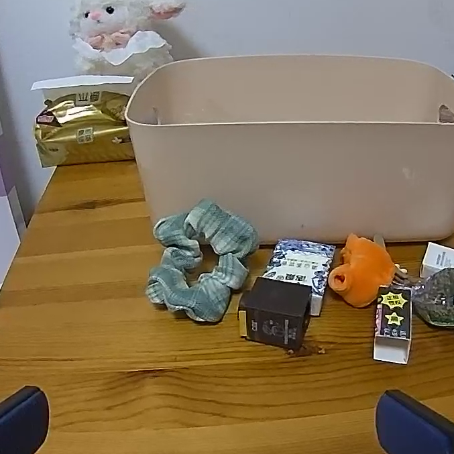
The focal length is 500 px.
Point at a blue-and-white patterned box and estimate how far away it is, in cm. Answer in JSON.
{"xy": [300, 264], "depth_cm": 37.2}
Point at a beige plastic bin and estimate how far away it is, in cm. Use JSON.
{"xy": [304, 169], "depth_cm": 36.6}
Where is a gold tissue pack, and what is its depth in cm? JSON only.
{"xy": [78, 126], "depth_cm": 57.9}
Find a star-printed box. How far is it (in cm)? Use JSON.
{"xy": [393, 324], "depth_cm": 31.5}
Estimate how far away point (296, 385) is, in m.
0.312
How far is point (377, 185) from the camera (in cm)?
37.0
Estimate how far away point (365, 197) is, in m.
0.380
